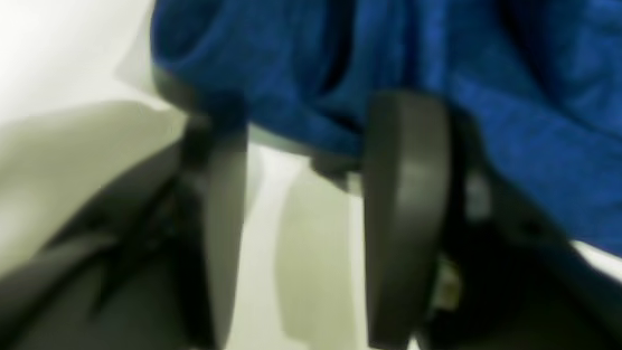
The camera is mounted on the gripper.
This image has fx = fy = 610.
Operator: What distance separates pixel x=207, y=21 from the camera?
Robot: Close to 12.5 cm.
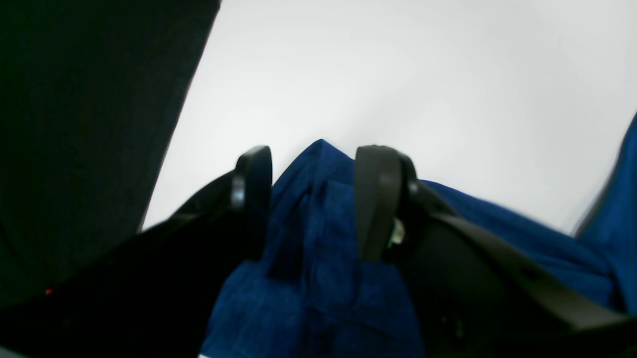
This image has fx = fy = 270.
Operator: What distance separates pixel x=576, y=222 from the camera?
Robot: Close to 20.1 cm.
